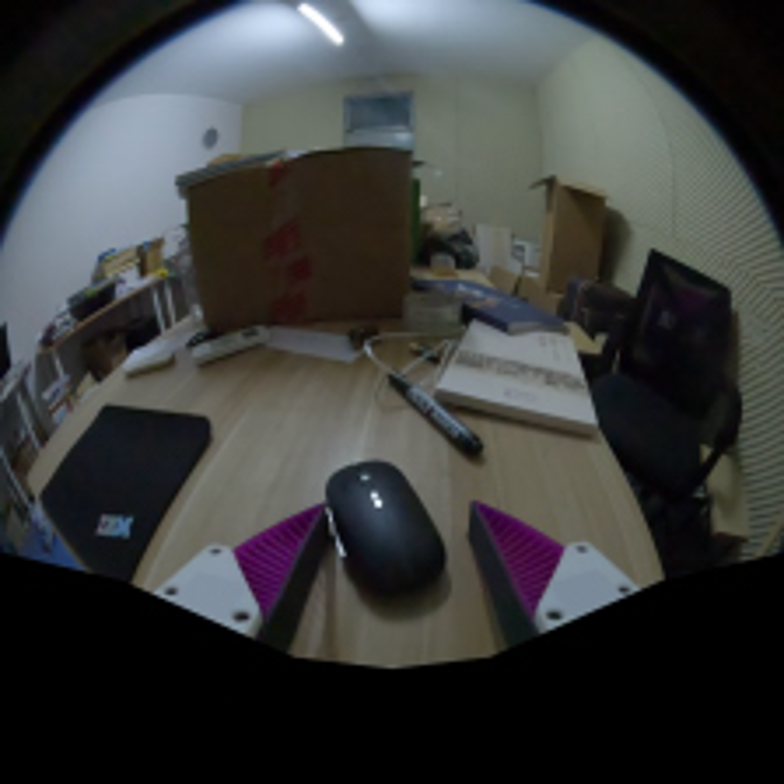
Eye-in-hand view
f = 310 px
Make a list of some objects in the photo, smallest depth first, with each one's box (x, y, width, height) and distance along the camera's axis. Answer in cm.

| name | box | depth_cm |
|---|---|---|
| black computer mouse | [326, 462, 118, 133] | 14.1 |
| black marker pen | [388, 374, 95, 81] | 24.7 |
| white remote control | [189, 326, 81, 38] | 42.2 |
| brown cardboard box | [186, 147, 227, 185] | 44.1 |
| clear plastic container | [402, 290, 60, 46] | 44.4 |
| blue book | [413, 276, 154, 60] | 46.4 |
| clear plastic container | [430, 252, 25, 24] | 87.5 |
| black office chair | [556, 276, 78, 106] | 132.4 |
| brown cardboard box | [532, 175, 74, 119] | 140.9 |
| brown cardboard box | [140, 238, 24, 38] | 174.4 |
| brown cardboard box | [518, 273, 46, 42] | 203.0 |

